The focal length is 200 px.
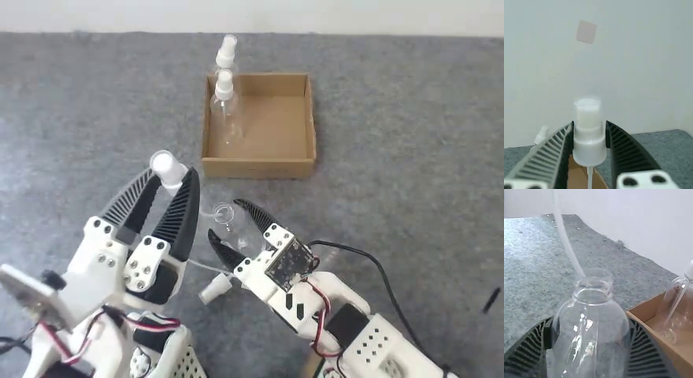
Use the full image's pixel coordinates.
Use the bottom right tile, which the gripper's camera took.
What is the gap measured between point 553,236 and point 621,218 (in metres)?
0.212

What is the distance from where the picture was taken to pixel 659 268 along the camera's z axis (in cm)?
54.1

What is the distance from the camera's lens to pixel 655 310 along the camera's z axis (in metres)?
0.350

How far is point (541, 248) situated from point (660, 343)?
14.77 inches

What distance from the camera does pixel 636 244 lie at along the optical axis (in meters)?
0.597

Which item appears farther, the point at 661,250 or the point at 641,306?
the point at 661,250

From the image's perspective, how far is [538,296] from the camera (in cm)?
33.9

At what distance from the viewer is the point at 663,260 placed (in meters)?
0.546

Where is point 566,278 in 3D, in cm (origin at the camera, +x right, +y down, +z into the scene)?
(-6.4, -1.1, 40.4)

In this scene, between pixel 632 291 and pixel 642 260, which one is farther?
pixel 642 260

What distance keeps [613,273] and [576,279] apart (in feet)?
0.317

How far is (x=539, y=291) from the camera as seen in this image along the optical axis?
35.3 cm

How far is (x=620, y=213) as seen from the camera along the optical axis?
0.612 m

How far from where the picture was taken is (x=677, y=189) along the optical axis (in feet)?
1.559

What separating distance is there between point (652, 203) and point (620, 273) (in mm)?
214

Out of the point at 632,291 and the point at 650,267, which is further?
the point at 650,267

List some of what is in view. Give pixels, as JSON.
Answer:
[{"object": "open bottle", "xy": [589, 339]}]

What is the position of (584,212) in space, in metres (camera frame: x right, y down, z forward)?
(-0.049, -0.255, 0.728)
